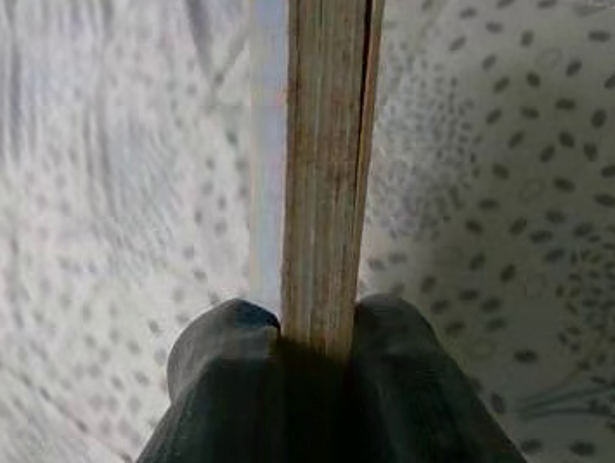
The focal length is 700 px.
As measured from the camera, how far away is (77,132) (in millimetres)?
450

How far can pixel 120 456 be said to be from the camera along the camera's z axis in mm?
357

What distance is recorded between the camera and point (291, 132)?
0.080 metres

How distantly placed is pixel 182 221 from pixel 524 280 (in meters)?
0.185

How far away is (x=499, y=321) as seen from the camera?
30.6 centimetres

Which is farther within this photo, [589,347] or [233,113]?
[233,113]

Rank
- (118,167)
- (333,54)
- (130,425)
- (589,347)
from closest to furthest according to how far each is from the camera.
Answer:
(333,54) < (589,347) < (130,425) < (118,167)

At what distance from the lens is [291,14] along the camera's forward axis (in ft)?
0.252

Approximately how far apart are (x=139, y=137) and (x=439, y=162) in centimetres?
18.6

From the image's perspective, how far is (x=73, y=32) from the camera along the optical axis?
0.485 meters

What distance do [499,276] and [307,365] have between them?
0.798 ft

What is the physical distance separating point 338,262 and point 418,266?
25.2 centimetres

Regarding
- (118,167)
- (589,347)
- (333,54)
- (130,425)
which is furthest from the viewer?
(118,167)

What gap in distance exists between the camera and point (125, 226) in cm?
40.7

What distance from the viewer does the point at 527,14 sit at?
1.161ft

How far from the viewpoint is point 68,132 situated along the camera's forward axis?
0.453 metres

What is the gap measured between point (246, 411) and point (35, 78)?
0.473m

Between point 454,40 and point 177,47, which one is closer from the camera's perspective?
point 454,40

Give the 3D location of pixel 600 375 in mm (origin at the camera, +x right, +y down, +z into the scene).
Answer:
(115, 58, 284)

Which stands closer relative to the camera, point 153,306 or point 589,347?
point 589,347

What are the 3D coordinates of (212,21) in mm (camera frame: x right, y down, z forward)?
(-59, -126, 435)

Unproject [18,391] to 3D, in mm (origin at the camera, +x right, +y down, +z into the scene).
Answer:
(-173, 95, 399)
